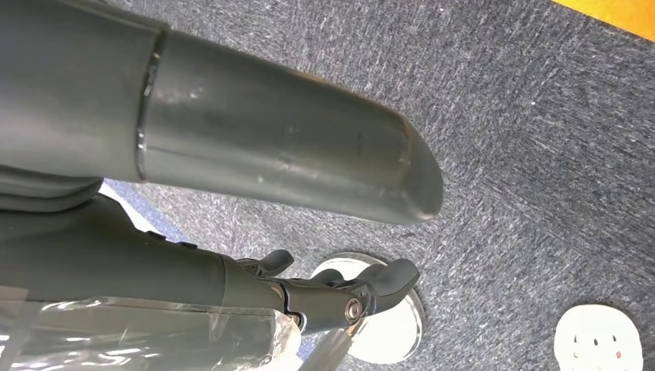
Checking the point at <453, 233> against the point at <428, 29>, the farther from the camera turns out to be the point at <453, 233>.
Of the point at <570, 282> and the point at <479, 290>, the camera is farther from the point at <479, 290>.
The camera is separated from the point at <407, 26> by 58 centimeters.
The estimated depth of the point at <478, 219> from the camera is 64 centimeters.
